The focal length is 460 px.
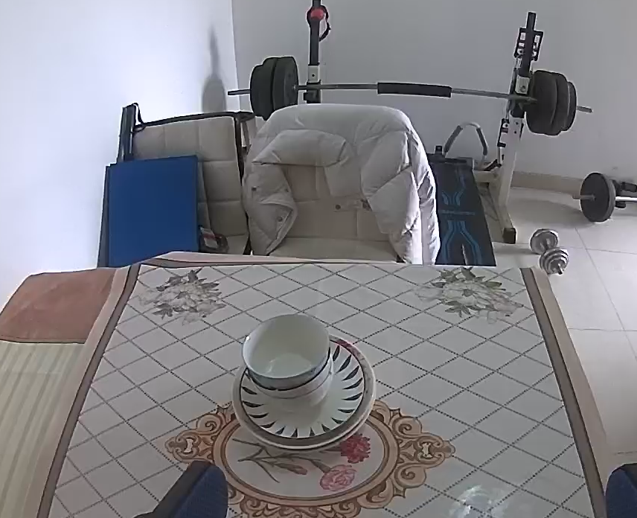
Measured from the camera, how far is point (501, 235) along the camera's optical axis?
2.128 metres

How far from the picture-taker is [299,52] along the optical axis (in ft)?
7.494

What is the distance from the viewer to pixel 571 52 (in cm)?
199.5

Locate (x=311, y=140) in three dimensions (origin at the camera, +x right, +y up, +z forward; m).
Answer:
(-0.029, 0.340, 1.295)

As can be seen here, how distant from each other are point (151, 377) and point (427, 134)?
2.053 meters

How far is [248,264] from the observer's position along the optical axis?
91.7 cm

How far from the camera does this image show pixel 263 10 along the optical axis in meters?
2.168

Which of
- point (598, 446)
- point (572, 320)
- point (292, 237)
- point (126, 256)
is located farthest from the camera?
point (572, 320)

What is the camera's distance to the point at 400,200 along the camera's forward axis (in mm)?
1299

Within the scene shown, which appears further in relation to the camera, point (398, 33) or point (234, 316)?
point (398, 33)

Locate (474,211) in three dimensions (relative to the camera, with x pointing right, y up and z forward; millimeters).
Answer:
(689, 225, 1987)

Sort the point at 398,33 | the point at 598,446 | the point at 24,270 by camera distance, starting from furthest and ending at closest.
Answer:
the point at 398,33, the point at 24,270, the point at 598,446

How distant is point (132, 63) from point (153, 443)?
1.281 m

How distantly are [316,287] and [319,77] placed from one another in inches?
60.03

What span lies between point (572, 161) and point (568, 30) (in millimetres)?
813

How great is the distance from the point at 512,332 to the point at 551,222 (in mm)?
1784

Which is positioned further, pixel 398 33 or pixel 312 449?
pixel 398 33

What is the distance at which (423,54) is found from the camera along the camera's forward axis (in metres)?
2.178

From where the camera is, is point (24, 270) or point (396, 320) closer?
point (396, 320)

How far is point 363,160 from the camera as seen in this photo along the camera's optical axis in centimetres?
130.5

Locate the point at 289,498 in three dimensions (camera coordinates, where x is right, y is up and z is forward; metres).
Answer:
(-0.047, -0.299, 0.531)

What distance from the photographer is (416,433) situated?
587 millimetres

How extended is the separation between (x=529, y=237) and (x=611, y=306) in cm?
56.1
